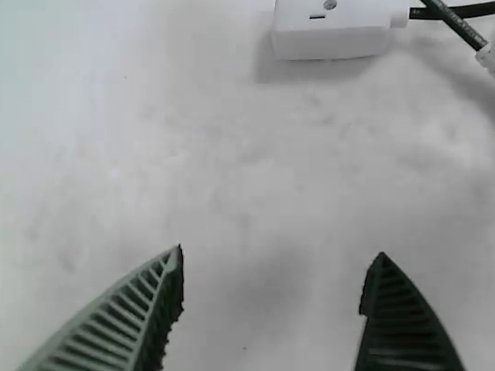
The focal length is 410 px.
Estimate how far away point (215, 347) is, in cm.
16.5
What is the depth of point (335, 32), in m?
0.174
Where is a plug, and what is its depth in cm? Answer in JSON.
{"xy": [325, 19], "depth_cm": 17.6}
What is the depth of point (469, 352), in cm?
13.9
